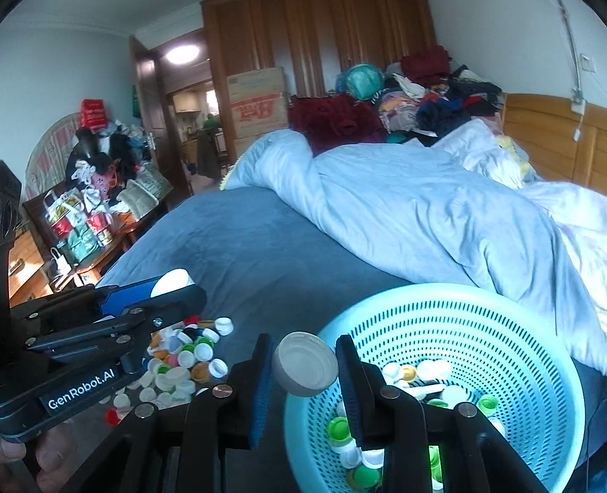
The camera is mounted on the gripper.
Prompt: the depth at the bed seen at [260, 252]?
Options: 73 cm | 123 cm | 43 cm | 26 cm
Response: 73 cm

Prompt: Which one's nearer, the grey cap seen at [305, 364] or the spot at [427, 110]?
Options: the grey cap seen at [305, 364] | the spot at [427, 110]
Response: the grey cap seen at [305, 364]

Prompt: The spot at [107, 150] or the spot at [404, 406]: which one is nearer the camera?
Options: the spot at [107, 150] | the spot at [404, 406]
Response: the spot at [404, 406]

